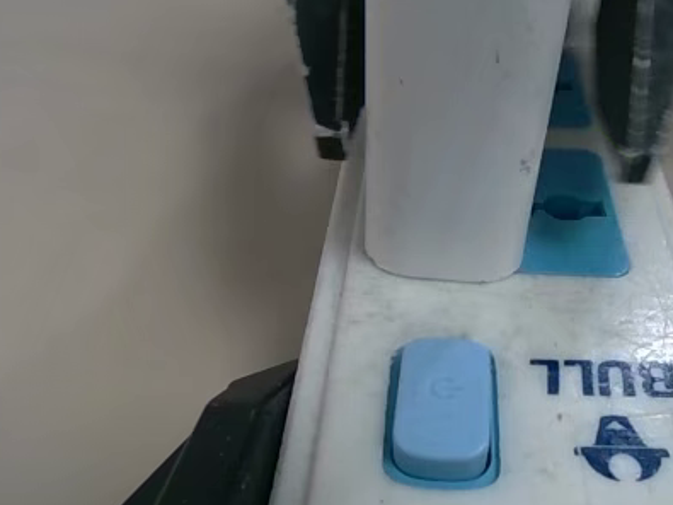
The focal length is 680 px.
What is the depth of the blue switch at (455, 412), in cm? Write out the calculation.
Actual size ≈ 1.2 cm
Edge pixels: (391, 412), (493, 412)
Size in the image = 493 − 391 = 102 px
Distance from the camera = focal length × actual size / size in the image = 680 × 1.2 / 102 = 8.0 cm
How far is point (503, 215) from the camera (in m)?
0.092
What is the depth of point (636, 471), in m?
0.077
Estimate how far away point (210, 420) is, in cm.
7.8
